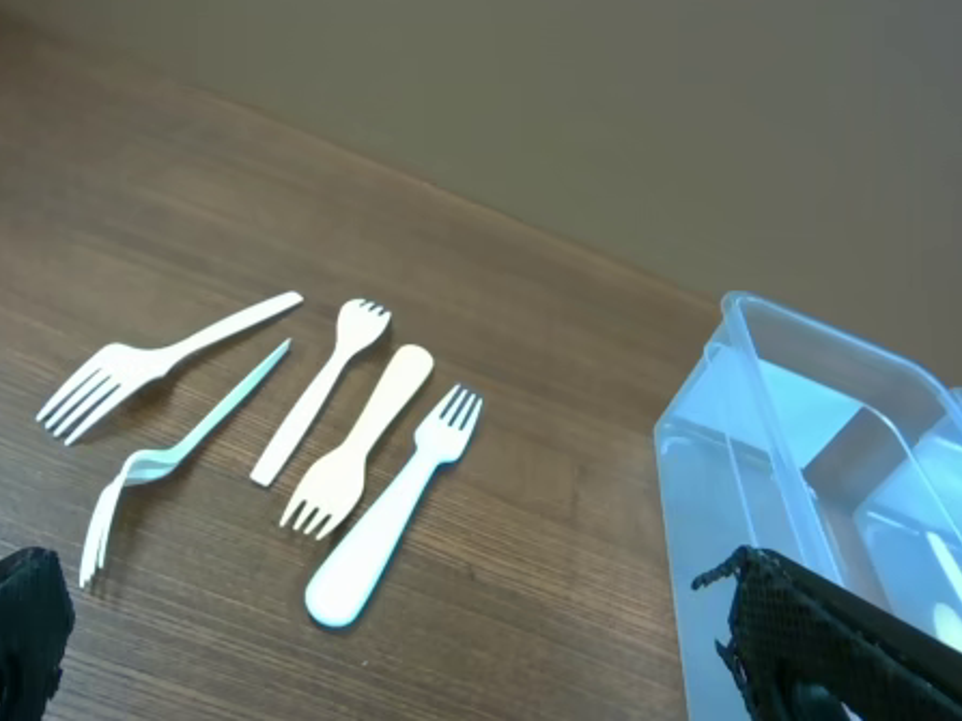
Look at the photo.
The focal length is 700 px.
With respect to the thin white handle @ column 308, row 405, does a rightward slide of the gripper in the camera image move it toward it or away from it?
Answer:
away from it
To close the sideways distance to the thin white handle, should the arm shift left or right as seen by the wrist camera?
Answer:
left
